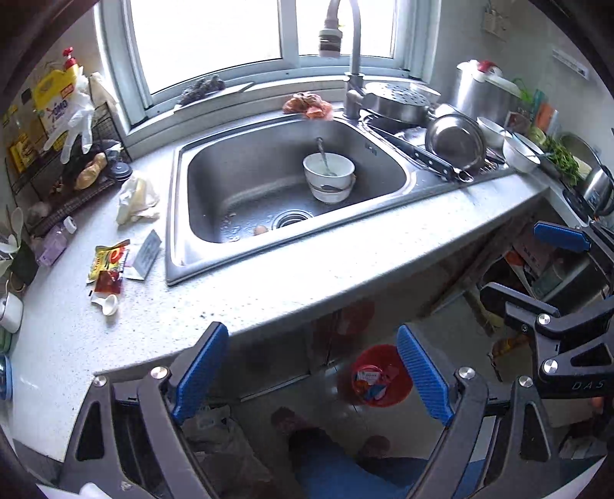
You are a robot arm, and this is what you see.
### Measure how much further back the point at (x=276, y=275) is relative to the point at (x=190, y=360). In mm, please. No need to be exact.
182 millimetres.

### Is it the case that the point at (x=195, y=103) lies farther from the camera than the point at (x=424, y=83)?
No.

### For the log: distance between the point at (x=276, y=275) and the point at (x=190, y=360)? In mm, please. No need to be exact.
183 millimetres.

